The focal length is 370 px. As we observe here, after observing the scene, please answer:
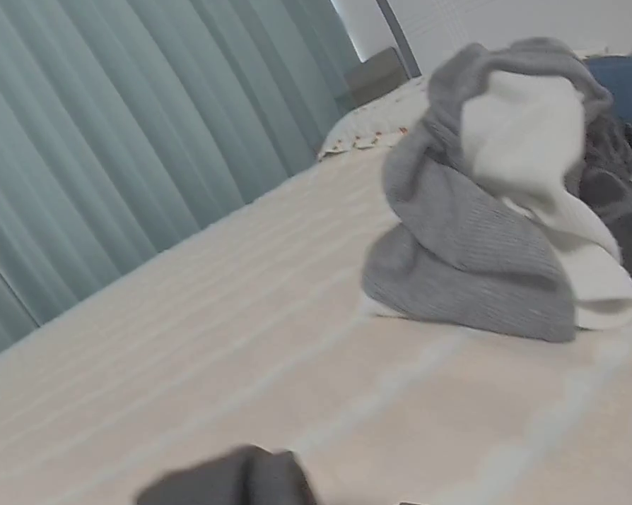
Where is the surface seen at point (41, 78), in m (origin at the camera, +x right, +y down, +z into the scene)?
(-0.956, -0.715, 1.087)

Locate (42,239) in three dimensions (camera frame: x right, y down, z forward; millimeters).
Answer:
(-1034, -97, 1171)

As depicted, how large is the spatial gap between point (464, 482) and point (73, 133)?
4.936 ft

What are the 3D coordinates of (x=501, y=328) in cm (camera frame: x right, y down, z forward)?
(10.5, 3.8, 20.1)

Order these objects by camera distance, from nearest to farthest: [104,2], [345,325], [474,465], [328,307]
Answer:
1. [474,465]
2. [345,325]
3. [328,307]
4. [104,2]

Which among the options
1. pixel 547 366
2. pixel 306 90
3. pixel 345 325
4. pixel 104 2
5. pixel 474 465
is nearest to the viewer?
pixel 474 465

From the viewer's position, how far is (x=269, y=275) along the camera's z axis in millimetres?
441

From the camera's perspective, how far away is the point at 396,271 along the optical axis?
10.34 inches

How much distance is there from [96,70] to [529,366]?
5.015ft

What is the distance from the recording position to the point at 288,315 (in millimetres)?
324

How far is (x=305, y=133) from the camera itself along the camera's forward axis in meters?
1.558

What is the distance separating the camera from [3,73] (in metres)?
1.021

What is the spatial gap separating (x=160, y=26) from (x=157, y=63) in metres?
0.149

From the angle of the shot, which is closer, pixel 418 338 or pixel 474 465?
pixel 474 465

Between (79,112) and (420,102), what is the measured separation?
1155 millimetres

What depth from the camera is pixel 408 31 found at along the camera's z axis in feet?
3.834

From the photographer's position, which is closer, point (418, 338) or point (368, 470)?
point (368, 470)

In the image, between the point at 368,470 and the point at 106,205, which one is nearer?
the point at 368,470

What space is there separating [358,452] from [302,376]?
0.080 meters

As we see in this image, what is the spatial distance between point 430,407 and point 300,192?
0.731 metres

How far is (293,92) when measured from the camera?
1.509 m

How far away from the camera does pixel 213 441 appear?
0.652 ft

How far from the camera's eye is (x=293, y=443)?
179mm
